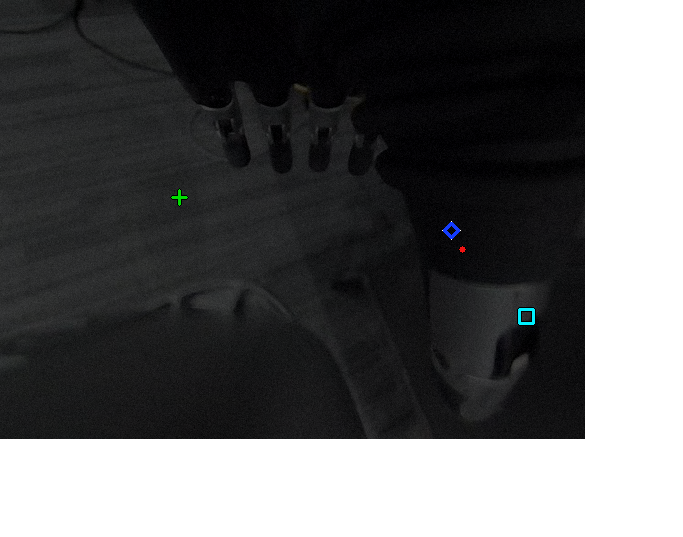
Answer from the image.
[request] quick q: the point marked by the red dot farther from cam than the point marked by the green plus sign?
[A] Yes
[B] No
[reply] [B]
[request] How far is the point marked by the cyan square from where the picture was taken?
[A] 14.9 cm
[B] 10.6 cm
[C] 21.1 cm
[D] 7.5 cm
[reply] [D]
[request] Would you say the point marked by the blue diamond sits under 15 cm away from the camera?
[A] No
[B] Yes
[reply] [B]
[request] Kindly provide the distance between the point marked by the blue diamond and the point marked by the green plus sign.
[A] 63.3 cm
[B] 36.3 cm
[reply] [A]
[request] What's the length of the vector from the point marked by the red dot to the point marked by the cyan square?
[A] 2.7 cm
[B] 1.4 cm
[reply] [A]
